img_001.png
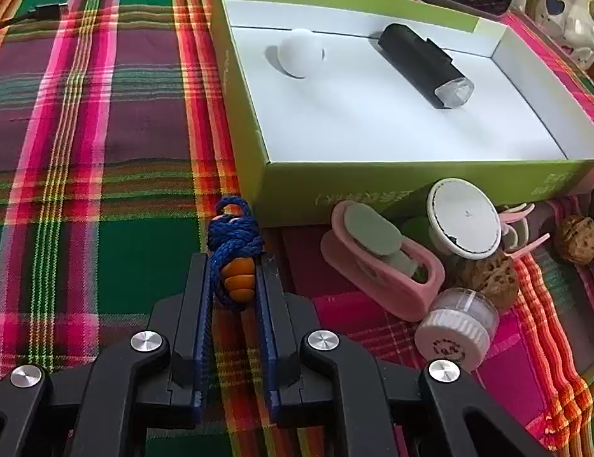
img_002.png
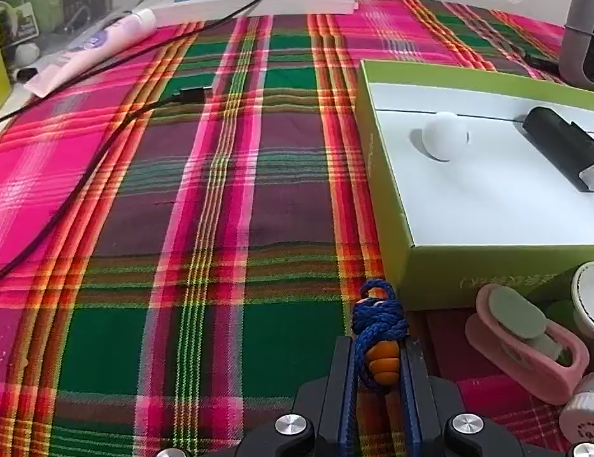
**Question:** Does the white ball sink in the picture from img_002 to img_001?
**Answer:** no

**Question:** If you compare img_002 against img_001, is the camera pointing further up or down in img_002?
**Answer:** up

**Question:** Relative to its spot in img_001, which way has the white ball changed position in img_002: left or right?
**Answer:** right

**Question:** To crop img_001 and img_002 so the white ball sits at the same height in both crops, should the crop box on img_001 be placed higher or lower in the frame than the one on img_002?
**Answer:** higher

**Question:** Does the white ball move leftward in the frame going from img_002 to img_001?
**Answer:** yes

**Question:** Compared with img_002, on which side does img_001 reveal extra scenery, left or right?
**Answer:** right

